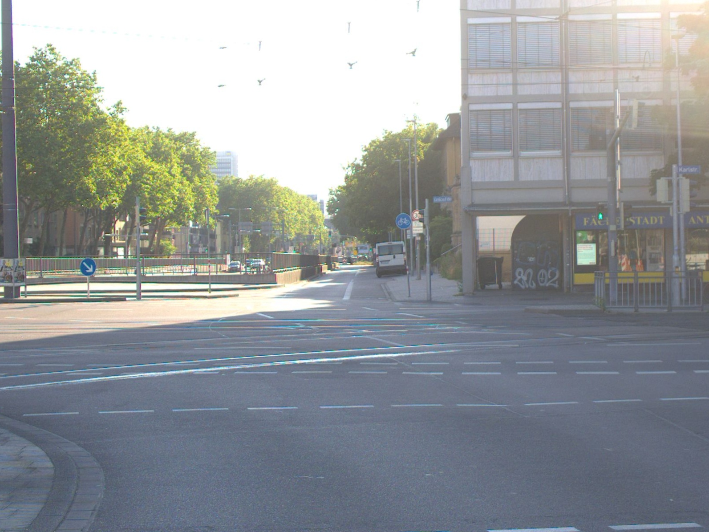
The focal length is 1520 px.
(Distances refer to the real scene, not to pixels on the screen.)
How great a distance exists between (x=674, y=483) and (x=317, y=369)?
31.9 feet

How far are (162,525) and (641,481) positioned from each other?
3.40 meters

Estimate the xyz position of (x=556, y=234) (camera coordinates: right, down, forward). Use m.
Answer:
(7.67, -1.20, 58.05)

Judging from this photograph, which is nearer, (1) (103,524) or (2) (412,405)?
(1) (103,524)

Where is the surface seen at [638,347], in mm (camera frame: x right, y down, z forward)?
(4355, 1233, 23347)

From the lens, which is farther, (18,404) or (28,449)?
(18,404)

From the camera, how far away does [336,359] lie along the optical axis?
2130 cm

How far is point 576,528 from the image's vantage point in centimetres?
841

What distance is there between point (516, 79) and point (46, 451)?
147 feet

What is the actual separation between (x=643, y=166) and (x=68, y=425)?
43.2 meters

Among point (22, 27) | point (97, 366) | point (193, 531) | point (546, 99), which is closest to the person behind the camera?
point (193, 531)

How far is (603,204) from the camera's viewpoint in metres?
52.8

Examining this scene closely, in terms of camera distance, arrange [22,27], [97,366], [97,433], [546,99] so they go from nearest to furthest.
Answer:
[97,433], [97,366], [22,27], [546,99]

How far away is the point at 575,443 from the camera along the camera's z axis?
12181mm

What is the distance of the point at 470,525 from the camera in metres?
8.66

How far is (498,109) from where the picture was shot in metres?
54.9

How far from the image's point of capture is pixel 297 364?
20.3 metres

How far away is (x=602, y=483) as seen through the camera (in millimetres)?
10124

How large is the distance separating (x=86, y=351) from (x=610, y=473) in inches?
565

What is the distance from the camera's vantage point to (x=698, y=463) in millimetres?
11061

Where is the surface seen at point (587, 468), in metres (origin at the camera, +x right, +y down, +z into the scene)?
(1.66, 1.43, 10.89)

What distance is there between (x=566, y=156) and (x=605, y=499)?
4598 centimetres
